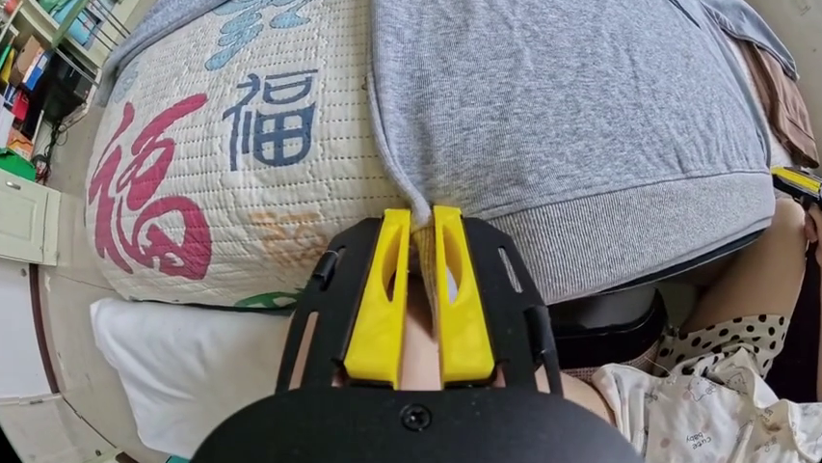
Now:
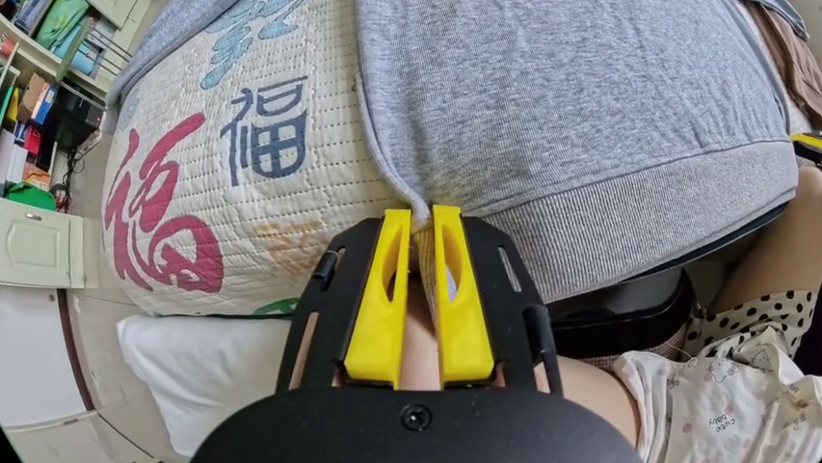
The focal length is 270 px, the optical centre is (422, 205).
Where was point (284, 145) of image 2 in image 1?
[289, 134]
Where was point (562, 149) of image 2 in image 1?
[558, 163]
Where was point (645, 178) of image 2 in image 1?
[631, 197]
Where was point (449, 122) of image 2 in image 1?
[455, 127]
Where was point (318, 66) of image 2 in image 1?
[329, 61]
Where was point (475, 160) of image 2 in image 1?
[478, 166]
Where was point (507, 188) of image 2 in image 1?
[506, 195]
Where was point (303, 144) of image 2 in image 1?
[308, 135]
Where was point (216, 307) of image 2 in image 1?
[196, 295]
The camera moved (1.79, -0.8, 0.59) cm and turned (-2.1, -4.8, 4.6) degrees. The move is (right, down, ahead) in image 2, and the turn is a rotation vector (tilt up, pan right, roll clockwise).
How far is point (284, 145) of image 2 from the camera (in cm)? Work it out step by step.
In image 1: (289, 134)
Lens distortion: too large to triangulate
Depth ~ 21.0 cm
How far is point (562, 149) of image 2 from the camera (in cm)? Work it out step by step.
In image 1: (558, 163)
Lens distortion: too large to triangulate
Depth ~ 18.4 cm
